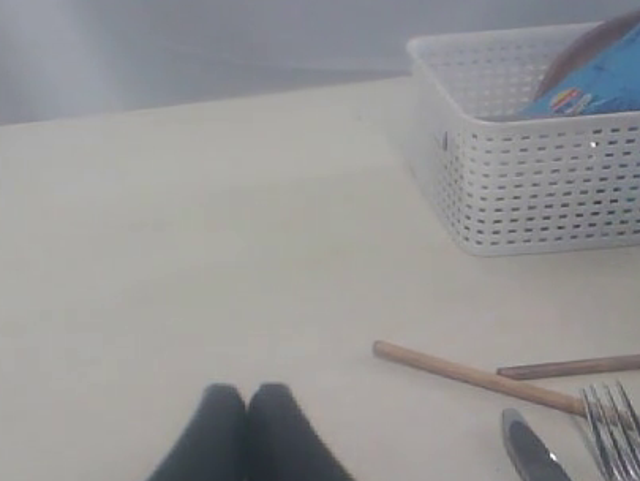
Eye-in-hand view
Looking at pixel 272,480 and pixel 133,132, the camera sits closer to pixel 272,480.
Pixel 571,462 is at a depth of 35.2 cm.
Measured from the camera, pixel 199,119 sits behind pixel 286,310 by 21.6 cm.
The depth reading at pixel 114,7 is 67.1 cm.
